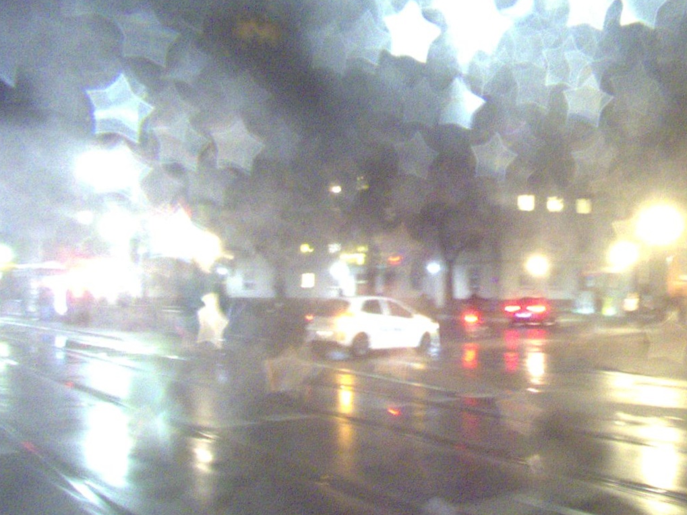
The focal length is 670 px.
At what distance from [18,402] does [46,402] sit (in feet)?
1.18

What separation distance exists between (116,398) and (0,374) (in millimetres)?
4460

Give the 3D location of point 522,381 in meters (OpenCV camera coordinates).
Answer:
(3.17, 2.12, 11.49)

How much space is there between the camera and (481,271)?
179 feet

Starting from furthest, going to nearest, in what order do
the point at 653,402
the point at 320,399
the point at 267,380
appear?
the point at 320,399, the point at 267,380, the point at 653,402

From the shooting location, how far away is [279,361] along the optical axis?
1539cm

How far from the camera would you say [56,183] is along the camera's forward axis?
71.1m

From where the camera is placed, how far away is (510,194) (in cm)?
5258

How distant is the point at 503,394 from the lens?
31.4 ft

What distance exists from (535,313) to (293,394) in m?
17.1

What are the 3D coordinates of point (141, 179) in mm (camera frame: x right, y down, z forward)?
(-19660, -7417, 70763)

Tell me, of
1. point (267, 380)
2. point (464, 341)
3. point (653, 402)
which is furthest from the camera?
point (464, 341)

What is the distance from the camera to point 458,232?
5668cm

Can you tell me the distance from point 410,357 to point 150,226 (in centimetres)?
5074

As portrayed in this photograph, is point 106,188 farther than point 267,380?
Yes

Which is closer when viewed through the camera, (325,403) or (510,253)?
(325,403)

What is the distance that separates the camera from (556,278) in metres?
53.4

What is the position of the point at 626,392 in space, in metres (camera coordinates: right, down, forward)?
(4.34, 2.01, 9.75)

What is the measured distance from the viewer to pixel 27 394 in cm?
1041

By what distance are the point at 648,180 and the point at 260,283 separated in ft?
164

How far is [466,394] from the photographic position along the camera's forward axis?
9.59 metres

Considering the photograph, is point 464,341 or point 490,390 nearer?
point 490,390

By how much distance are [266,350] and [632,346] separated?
10520 mm
